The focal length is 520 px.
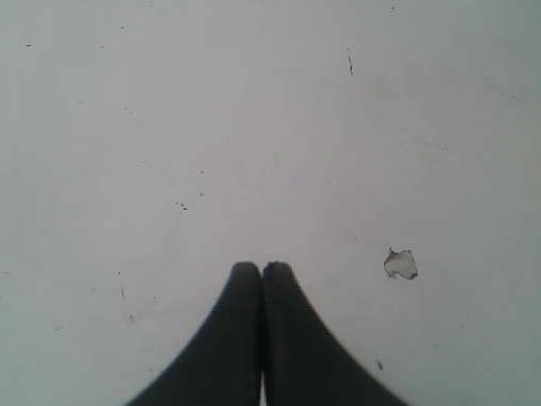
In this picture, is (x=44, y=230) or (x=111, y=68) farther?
(x=111, y=68)

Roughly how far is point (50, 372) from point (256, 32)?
1.114 feet

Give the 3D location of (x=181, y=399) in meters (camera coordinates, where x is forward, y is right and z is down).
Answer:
(0.069, -0.011, 0.025)

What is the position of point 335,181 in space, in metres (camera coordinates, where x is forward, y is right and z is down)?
(0.360, 0.045, -0.015)

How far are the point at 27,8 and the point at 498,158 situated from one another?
41.1cm

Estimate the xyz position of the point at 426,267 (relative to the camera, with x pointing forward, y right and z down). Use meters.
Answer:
(0.324, 0.095, 0.039)

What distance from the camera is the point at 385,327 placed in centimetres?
29.2

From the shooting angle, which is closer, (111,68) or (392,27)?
(111,68)

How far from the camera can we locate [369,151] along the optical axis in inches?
15.31

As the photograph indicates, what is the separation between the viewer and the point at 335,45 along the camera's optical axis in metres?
0.479

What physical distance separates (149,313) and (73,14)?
0.302 meters

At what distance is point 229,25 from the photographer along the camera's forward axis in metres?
0.472

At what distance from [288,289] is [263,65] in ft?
1.185

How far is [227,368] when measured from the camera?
0.252 feet

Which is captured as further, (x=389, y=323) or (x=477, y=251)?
(x=477, y=251)

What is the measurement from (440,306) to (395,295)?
0.025 metres

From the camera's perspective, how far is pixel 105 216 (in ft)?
1.008

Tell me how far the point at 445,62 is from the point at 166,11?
0.268m

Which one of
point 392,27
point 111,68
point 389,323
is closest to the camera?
point 389,323

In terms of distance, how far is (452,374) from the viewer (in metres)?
0.280

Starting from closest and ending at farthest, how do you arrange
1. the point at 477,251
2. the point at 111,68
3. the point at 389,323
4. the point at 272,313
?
the point at 272,313 < the point at 389,323 < the point at 477,251 < the point at 111,68

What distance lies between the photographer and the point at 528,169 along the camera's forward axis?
40.8 cm

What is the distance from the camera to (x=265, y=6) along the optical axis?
19.93 inches
